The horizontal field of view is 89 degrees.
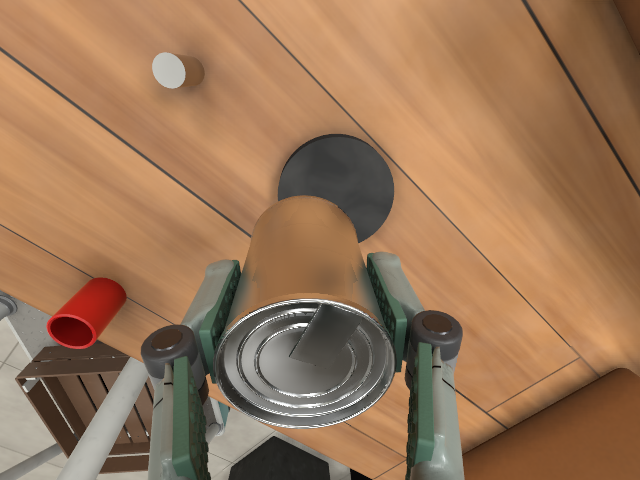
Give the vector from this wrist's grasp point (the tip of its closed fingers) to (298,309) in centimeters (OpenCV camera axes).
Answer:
(0.0, -0.3, -3.9)

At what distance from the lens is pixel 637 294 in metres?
0.364

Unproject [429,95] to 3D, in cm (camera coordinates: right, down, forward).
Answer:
(8.7, -11.5, 25.9)

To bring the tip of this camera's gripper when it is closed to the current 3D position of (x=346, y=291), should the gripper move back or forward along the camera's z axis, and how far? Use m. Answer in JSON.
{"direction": "back", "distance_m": 0.036}

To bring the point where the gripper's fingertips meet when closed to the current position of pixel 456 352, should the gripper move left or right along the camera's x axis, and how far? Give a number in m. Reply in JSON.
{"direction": "right", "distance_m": 0.046}

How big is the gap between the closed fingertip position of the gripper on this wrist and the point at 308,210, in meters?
0.039

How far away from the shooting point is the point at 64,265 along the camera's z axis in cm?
31.4

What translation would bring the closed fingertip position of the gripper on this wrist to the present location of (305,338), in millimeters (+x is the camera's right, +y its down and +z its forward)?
(2, 7, -37)

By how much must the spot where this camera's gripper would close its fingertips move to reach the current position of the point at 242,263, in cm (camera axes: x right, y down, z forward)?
(-7.1, 0.0, 18.8)

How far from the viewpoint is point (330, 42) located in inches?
9.41

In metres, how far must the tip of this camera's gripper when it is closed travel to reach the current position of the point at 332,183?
0.155

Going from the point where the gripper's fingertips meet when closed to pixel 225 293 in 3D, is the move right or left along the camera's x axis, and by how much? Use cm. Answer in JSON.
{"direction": "left", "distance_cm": 2.8}

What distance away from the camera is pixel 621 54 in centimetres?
25.2

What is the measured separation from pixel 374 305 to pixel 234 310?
0.045 metres

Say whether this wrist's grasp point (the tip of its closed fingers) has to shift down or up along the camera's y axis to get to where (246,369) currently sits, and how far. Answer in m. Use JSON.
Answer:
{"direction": "down", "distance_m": 0.019}

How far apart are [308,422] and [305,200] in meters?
0.095

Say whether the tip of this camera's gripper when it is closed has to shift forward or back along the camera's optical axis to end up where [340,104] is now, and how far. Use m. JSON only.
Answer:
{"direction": "forward", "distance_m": 0.125}

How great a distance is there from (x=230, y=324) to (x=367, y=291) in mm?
45

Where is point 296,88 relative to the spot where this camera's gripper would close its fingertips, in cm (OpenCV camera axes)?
(-1.2, -14.1, 11.8)

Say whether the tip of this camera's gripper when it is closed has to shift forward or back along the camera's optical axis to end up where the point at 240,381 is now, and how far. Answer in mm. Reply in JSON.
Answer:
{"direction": "back", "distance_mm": 26}
